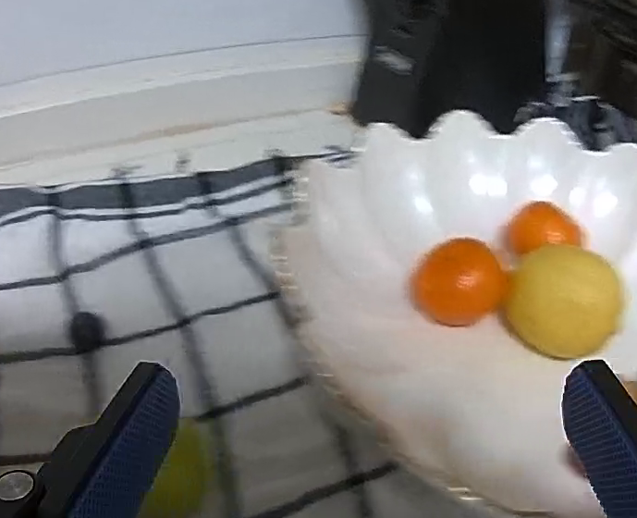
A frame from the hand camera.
the spot at pixel (372, 262) or the spot at pixel (184, 378) nearer camera: The spot at pixel (184, 378).
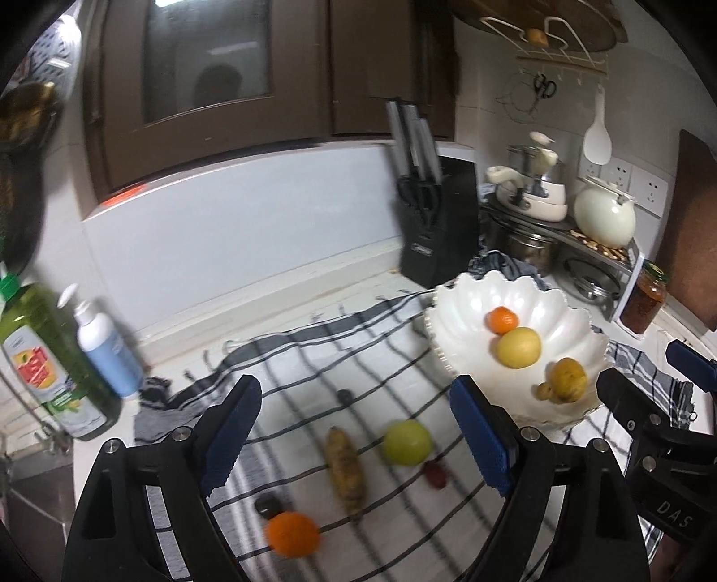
the spot at pixel (285, 135) or the spot at pixel (438, 86) nearer camera: The spot at pixel (285, 135).
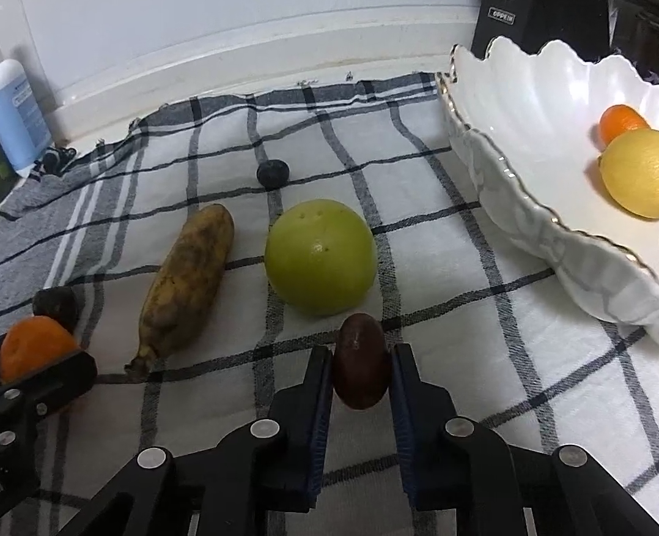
the spot at pixel (241, 81) or the spot at pixel (651, 451) nearer camera: The spot at pixel (651, 451).
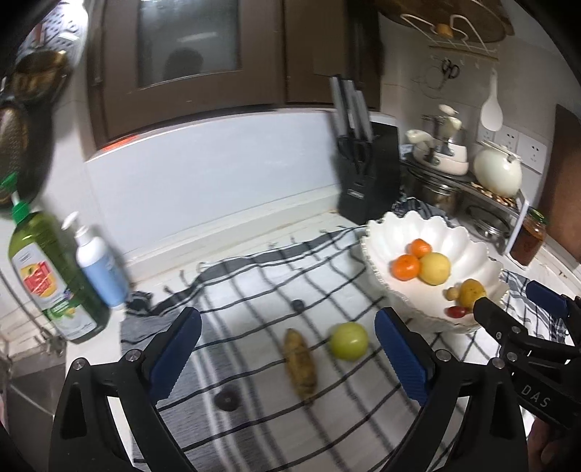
the spot at pixel (424, 280) or the spot at pixel (240, 188) nearer camera: The spot at pixel (424, 280).
